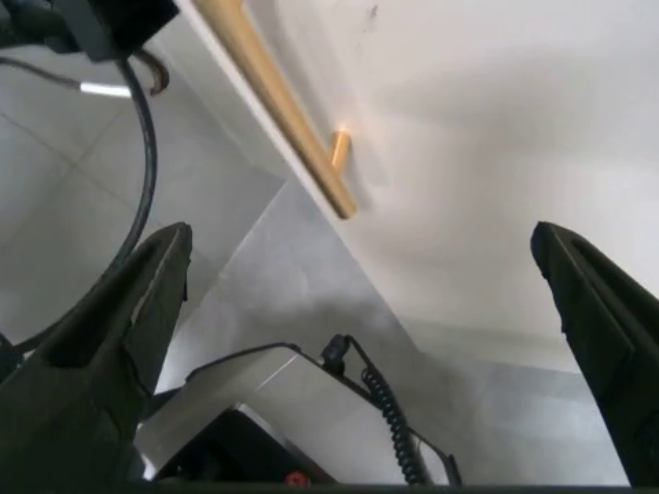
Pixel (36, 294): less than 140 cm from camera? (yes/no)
yes
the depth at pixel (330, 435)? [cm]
59.8 cm
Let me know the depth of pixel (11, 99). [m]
0.518 m
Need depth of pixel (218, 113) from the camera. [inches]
28.7 in
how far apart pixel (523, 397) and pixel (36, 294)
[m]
0.739 m
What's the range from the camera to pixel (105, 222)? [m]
0.686 m
